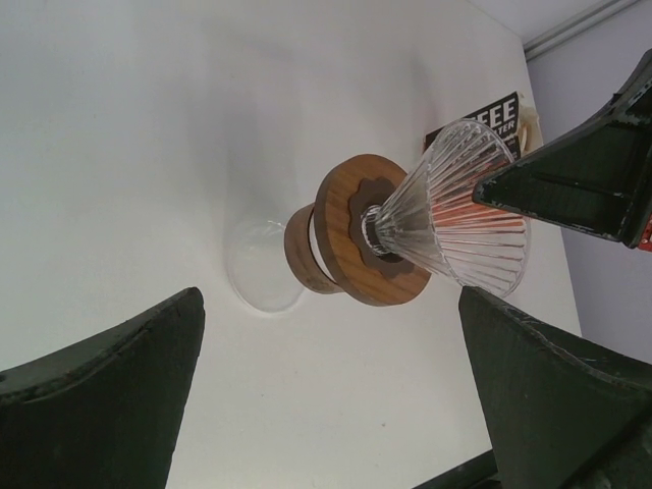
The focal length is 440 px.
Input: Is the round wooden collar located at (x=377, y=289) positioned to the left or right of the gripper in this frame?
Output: Right for the round wooden collar located at (x=377, y=289).
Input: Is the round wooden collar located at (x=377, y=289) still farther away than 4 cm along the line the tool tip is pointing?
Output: yes
